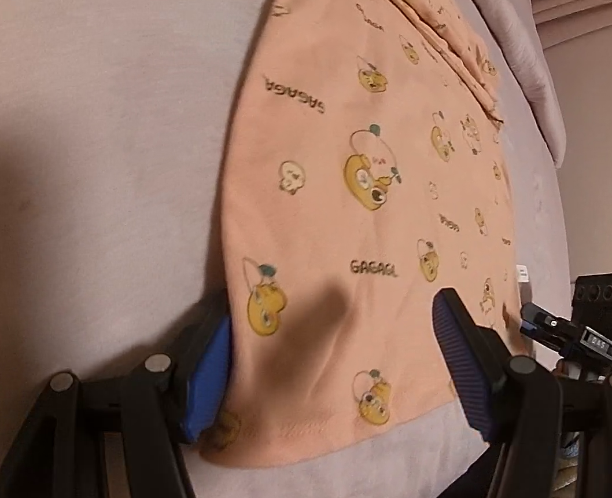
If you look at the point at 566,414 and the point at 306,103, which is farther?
the point at 306,103

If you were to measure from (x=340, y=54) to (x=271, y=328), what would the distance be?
0.451ft

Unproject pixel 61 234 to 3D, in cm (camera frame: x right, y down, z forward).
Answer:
(-6.4, -0.2, 7.7)

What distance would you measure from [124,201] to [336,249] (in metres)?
0.08

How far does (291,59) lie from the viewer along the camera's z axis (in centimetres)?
13.7

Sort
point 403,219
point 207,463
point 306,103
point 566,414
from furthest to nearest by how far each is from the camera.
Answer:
1. point 403,219
2. point 306,103
3. point 207,463
4. point 566,414

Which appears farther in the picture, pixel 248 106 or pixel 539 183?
pixel 539 183

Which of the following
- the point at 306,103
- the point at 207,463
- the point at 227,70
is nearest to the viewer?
the point at 207,463

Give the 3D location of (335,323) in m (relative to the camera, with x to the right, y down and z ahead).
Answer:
(0.011, 0.028, 0.134)

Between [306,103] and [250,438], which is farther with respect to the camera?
[306,103]

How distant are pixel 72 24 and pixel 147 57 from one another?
30 millimetres

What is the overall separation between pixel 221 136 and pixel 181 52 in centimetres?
3.5

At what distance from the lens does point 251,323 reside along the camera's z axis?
10.8cm

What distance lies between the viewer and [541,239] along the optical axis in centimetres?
50.6

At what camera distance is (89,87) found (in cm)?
8.3

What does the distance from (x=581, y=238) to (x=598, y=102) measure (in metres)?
0.62

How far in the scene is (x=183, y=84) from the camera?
10.6 cm

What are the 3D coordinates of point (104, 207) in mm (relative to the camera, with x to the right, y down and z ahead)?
(-56, -10, 86)

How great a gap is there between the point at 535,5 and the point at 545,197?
3.770 ft

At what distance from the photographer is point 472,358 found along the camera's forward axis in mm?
79

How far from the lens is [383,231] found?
0.17m

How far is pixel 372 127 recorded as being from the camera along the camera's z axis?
0.564 ft

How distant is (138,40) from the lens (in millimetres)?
94
